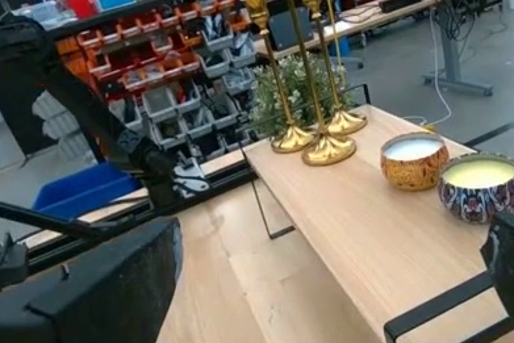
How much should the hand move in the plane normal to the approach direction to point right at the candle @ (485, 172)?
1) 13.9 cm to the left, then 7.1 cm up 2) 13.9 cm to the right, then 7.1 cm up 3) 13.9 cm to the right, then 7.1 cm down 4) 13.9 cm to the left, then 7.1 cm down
3
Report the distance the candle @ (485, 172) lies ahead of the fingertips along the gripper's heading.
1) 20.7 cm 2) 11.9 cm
1
